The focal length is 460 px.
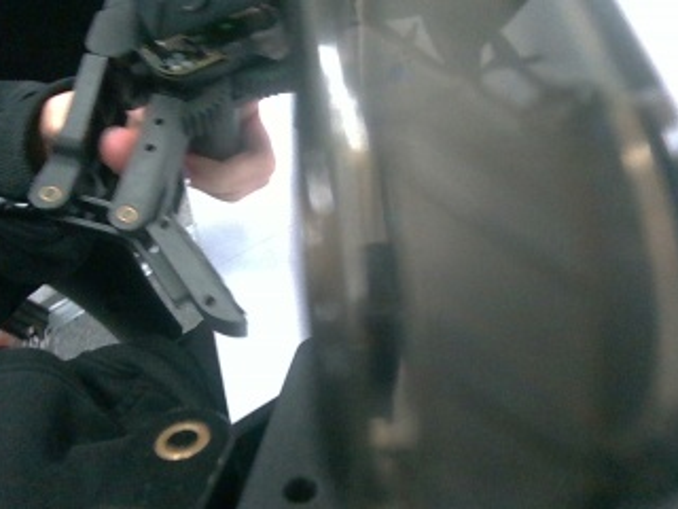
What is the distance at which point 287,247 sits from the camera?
0.32 metres

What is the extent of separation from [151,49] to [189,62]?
12mm

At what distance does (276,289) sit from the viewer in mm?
298

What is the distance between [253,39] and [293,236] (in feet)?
0.57

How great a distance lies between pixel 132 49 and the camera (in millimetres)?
153

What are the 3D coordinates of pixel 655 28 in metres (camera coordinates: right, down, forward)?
(0.215, -0.153, 0.303)

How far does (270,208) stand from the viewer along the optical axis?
1.126 feet

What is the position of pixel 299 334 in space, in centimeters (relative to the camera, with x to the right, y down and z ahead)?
(-2.2, 4.6, 26.9)

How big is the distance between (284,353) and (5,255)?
19.0 cm

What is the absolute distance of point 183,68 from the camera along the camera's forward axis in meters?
0.16

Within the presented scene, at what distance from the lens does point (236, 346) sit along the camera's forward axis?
28.0 cm

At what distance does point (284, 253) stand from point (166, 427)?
256 millimetres

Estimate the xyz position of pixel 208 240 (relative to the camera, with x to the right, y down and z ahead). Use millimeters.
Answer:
(-97, -10, 347)

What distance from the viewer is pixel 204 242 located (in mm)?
346

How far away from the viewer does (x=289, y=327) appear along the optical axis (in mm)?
275

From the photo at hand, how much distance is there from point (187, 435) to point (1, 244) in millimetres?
301

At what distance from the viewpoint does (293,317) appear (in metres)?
0.28
